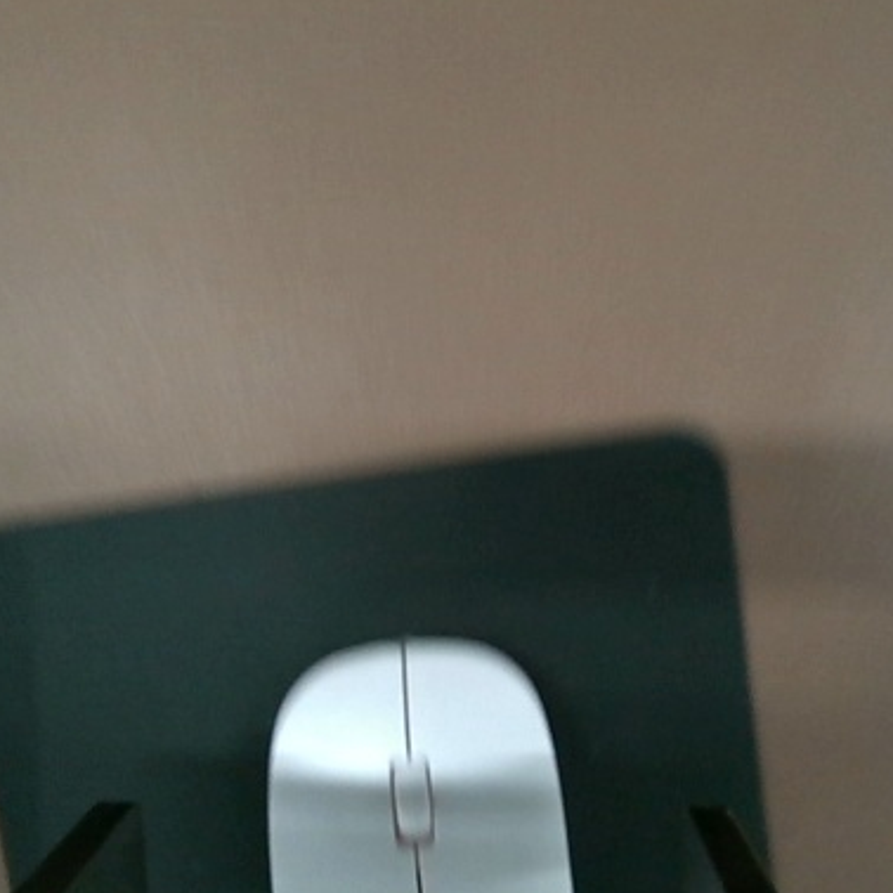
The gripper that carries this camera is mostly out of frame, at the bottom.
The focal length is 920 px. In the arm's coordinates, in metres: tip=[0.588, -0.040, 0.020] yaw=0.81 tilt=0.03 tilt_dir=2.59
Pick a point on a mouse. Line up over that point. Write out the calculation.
Mouse: pixel (416, 861)
Going straight down, the gripper lands at: (416, 839)
Gap right in the image ≈ 0.000 m
Gap up in the image ≈ -0.004 m
Image right, in the arm's axes = (cos(yaw), sin(yaw)) = (cos(0.81), sin(0.81)) = (0.689, 0.724)
Image up, in the arm's axes = (-sin(yaw), cos(yaw)) = (-0.724, 0.689)
Move = gap right · image right + gap up · image up = 0.000 · (0.689, 0.724) + (-0.004) · (-0.724, 0.689) = (0.003, -0.003) m
New position = tip + move = (0.588, -0.040) + (0.003, -0.003) = (0.591, -0.043) m
Distance to move = √(0.003² + (-0.003)²) = 0.004 m
Lined up before moving (within 0.02 m)? 0.004 < 0.02, so yes
